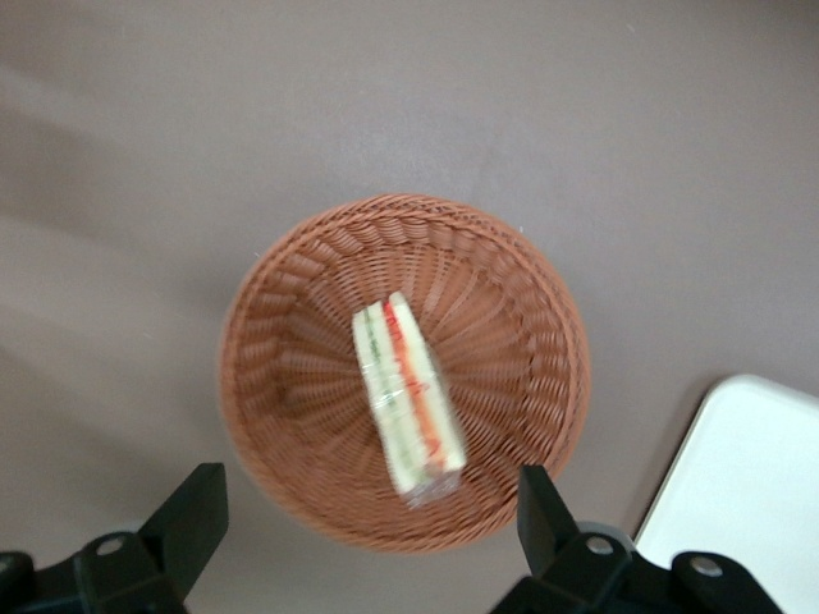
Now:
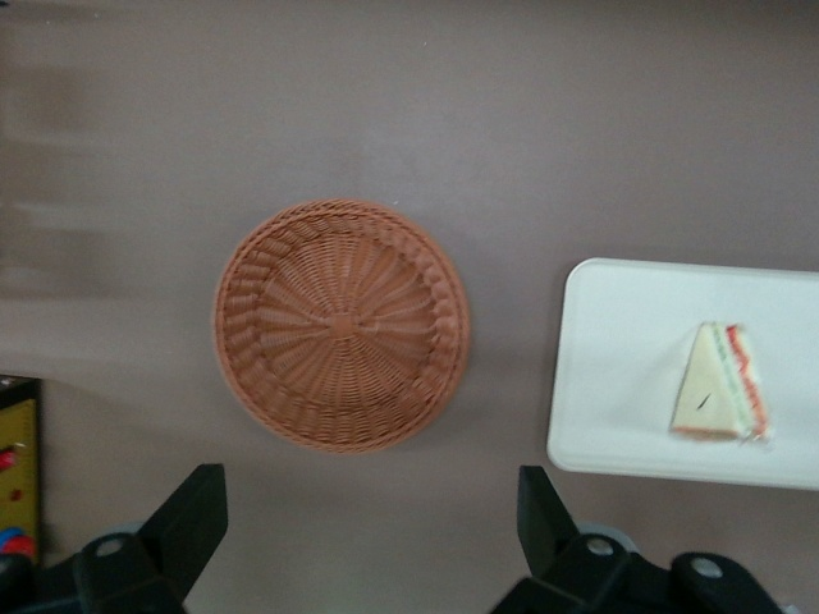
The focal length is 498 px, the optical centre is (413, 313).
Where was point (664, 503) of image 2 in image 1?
out of view
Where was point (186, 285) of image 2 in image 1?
[198, 253]
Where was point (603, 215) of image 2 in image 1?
[779, 327]
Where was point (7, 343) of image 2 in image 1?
out of view
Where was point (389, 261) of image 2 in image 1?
[491, 306]
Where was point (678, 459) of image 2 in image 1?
out of view
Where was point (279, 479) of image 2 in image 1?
[249, 540]
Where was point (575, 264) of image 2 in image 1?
[722, 377]
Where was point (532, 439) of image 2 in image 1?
hidden
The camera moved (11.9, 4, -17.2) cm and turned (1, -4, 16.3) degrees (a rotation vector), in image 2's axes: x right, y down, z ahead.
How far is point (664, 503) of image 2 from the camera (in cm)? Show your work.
Same point in image 1: out of view, so can't triangulate
Depth by eye ≈ 63.2 cm
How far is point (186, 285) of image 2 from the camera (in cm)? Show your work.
Same point in image 1: (198, 253)
Lens distortion: small
With the camera's turn undone = (198, 253) rotated by (-1, 4, -16.3) degrees = (231, 319)
Shift in x = 231 − 186 = 45 px
Pixels from centre = 231 − 413 = -182 px
Depth = (focal length × move right − pixels from centre × move ahead) ÷ shift = (498 × 11.9 − (-182) × (-17.2)) ÷ 45 = (5926.2 − 3130.4) ÷ 45 = 2795.8 ÷ 45 = 62.1 cm
